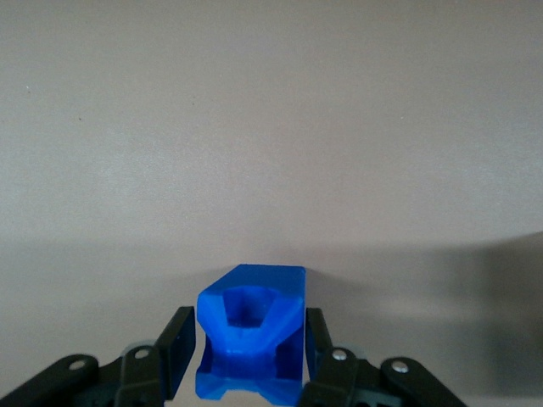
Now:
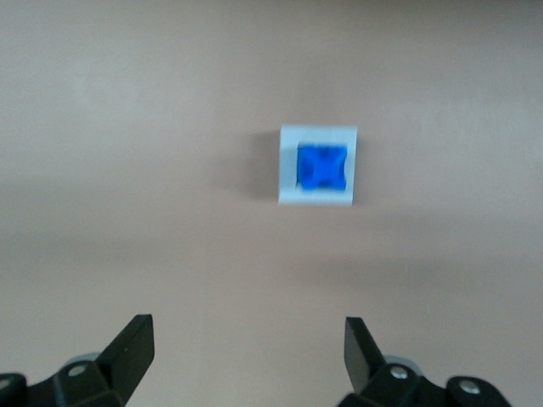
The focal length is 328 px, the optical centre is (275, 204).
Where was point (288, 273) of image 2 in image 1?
out of view
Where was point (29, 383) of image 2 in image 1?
on the gripper
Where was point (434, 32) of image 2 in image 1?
out of view
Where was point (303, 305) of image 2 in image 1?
out of view
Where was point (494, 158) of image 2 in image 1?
out of view
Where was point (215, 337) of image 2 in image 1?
out of view
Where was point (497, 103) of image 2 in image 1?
out of view
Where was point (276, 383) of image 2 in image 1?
out of view
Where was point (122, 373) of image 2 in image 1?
on the gripper
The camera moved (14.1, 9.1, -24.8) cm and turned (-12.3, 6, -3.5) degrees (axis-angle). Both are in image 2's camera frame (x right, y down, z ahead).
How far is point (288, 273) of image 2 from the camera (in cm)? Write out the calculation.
Match in image 1: out of view, so can't triangulate
Depth: about 50.4 cm
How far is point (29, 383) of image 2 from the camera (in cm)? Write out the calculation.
Match in image 1: it moves with the camera, so can't triangulate
Depth: about 52.6 cm
